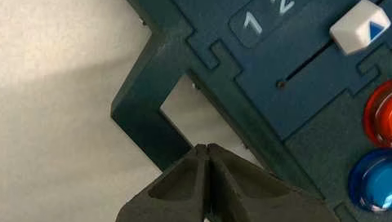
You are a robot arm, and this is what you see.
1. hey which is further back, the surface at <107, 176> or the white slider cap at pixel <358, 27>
Farther: the surface at <107, 176>
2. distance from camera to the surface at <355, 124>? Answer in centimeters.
Looks like 15.9 cm.
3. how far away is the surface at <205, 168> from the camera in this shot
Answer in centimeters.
Estimated at 11.4 cm.
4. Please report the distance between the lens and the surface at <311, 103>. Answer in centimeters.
Its depth is about 15.2 cm.
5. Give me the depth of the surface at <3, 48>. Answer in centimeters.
About 20.2 cm from the camera.
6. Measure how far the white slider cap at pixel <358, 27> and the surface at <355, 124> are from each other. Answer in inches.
Around 1.8 in, point to point.
